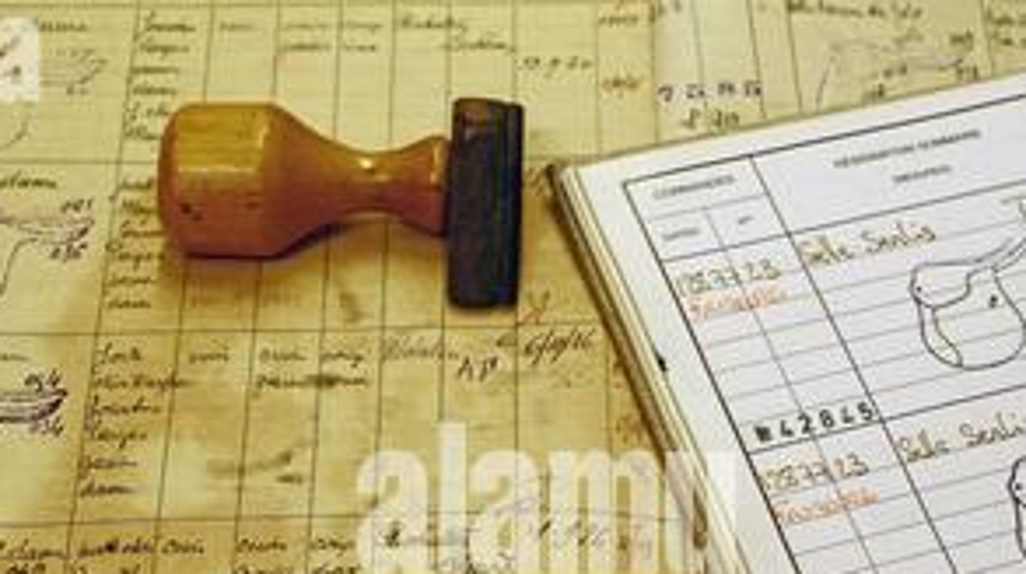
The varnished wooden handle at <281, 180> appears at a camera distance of 55.9 cm.
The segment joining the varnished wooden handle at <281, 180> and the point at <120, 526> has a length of 9.2 cm.
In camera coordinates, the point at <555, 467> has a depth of 55.1 cm.
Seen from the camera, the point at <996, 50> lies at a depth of 61.6 cm.
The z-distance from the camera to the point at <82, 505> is 54.5 cm.
